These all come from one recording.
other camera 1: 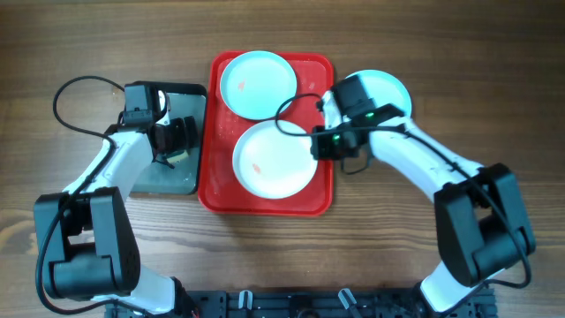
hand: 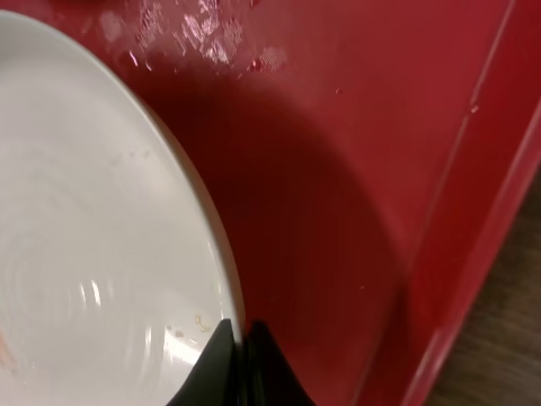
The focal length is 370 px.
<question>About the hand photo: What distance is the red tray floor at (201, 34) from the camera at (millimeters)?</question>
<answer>123mm</answer>
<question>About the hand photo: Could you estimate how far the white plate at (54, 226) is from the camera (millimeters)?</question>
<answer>125mm</answer>
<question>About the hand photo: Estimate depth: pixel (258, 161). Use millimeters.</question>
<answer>126mm</answer>
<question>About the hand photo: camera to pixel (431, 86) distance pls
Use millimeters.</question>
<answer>103mm</answer>
